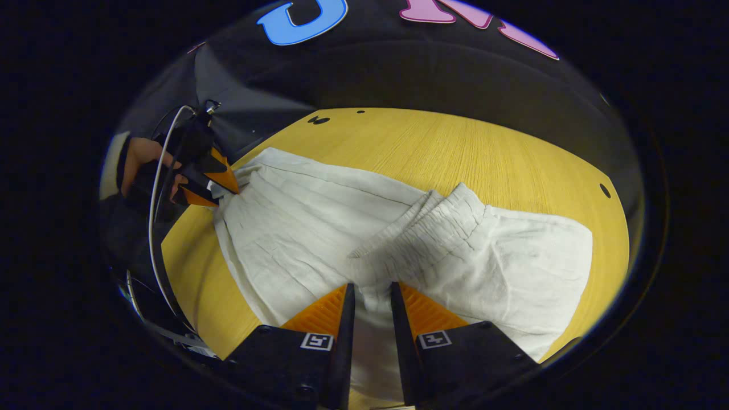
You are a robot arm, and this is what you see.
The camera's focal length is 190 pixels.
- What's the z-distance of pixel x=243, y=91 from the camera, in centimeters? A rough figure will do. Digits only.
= 37
